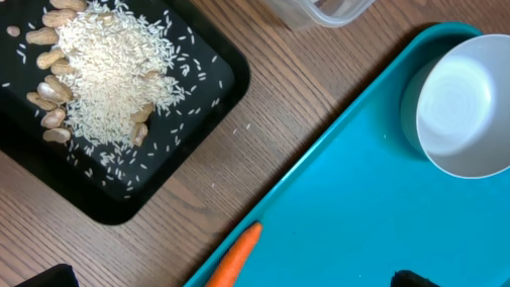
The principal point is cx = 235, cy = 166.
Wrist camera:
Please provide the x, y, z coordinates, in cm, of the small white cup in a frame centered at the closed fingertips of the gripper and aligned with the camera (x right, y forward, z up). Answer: [23.8, 22.2, 9.8]
